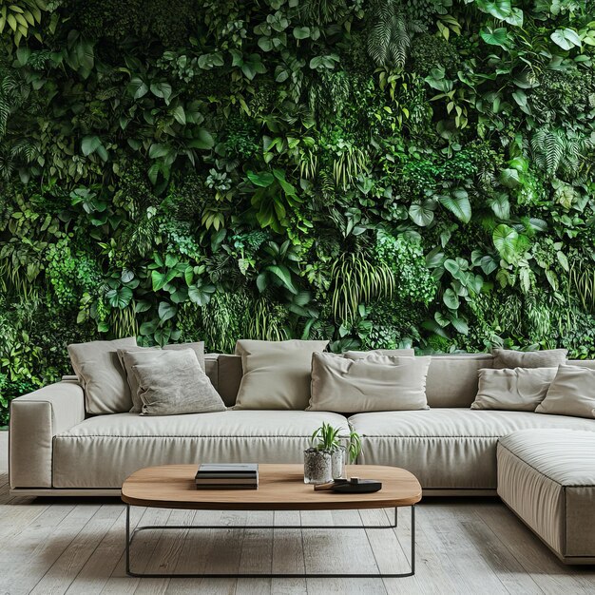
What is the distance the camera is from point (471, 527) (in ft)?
10.6

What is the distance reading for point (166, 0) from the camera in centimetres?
518

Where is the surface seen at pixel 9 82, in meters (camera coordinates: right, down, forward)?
(-1.98, -1.48, 5.20)

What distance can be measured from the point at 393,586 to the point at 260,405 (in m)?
1.76

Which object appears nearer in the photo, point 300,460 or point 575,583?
point 575,583

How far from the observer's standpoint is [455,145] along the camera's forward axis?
5.17 meters

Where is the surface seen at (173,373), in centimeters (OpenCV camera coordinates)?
(-66, 40, 403)

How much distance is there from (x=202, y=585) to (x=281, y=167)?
323cm

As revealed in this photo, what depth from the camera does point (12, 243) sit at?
525 cm

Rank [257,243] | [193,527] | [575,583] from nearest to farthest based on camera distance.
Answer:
[575,583]
[193,527]
[257,243]

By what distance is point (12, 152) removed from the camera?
5199 millimetres

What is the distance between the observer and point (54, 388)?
3.90 metres

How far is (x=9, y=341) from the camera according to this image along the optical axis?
524 centimetres

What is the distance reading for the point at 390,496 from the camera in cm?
263

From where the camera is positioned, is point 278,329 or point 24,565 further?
point 278,329

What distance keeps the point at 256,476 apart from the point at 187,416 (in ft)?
3.81

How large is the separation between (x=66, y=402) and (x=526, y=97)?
3587 millimetres

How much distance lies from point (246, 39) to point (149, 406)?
2688mm

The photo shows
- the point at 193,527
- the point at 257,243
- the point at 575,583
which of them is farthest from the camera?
the point at 257,243

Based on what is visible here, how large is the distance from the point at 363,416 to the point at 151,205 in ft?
7.27

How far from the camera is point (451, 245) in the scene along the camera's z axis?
17.1 feet

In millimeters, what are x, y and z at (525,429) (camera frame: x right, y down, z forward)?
(1098, 635, 3643)

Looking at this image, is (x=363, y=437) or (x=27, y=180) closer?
(x=363, y=437)
